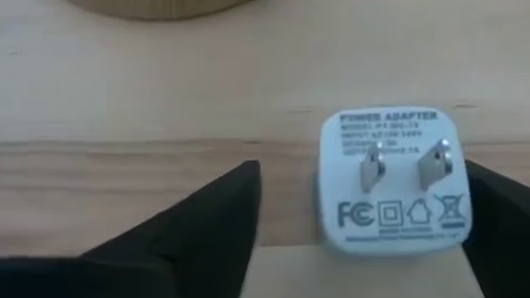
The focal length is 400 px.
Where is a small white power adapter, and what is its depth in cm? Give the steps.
Location: (394, 176)
Edge pixels: (317, 185), (466, 176)
Size in the image = √((466 - 317)² + (185 - 176)²) = 149 px
True size ≈ 3.3 cm
Depth = focal length · true size / size in the image = 400 · 3.3 / 149 = 8.9 cm
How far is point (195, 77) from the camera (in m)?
0.14
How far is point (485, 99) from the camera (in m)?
0.13
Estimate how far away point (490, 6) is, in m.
0.15
